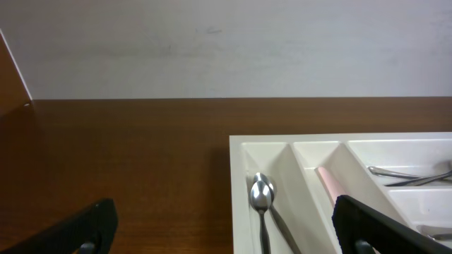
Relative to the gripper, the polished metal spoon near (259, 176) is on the right.
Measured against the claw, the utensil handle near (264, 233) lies right.
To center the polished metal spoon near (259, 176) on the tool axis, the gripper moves 1.8 in to the right and 4.9 in down.
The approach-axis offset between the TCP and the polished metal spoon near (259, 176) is 7.1 in.
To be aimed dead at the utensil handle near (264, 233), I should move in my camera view down.
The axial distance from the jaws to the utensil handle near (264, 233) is 4.4 in.
